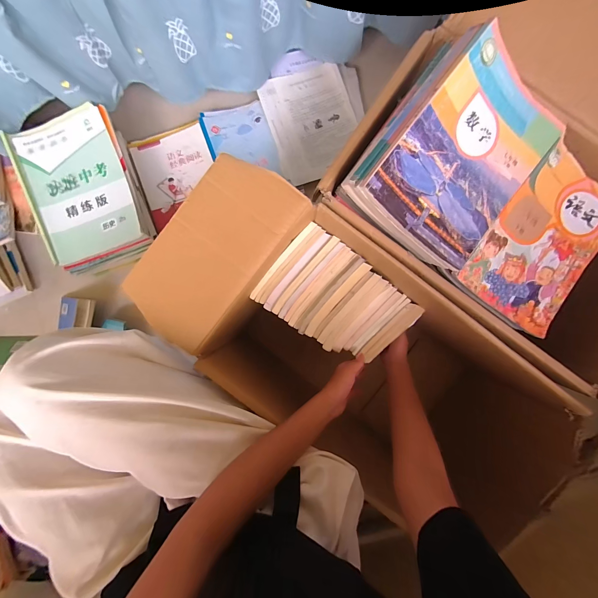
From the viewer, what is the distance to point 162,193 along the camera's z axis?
67.0cm

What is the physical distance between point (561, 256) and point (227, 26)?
72.7cm

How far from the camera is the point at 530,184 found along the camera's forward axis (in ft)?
1.356

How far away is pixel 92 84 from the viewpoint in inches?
21.86

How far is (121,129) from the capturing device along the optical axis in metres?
0.686

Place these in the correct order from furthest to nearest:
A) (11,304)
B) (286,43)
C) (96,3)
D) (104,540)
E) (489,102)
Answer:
(11,304) > (286,43) > (96,3) > (489,102) > (104,540)

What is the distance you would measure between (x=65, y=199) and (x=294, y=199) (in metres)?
0.532

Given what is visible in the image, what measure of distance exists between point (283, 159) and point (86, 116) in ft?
1.407

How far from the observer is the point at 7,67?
1.653ft

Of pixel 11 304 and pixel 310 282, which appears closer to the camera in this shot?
pixel 310 282

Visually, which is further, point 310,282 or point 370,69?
point 370,69

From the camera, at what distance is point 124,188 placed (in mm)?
573

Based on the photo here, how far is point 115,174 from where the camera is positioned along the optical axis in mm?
575

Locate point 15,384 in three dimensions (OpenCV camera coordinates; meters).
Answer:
(-0.316, 0.096, 0.302)

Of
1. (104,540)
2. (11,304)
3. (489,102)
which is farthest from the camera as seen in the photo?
(11,304)

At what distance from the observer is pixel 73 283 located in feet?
2.612

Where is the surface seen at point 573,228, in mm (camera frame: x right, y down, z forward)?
(460, -118, 452)

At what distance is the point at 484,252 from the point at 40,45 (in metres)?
0.817

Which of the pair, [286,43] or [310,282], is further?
[286,43]

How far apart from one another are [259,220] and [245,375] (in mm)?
407

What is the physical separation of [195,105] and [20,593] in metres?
1.243

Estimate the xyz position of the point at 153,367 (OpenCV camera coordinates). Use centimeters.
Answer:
(-20.3, 9.5, 37.8)

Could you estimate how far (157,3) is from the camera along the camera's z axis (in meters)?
0.455
